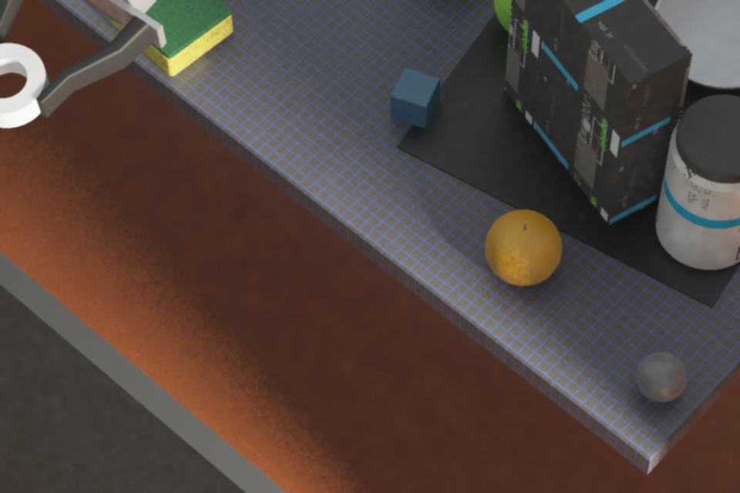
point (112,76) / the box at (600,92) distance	1.23 metres.
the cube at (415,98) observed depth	2.01 metres.
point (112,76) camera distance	2.98 metres.
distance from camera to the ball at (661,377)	1.86 metres.
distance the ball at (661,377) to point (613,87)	0.23 metres.
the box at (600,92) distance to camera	1.87 metres.
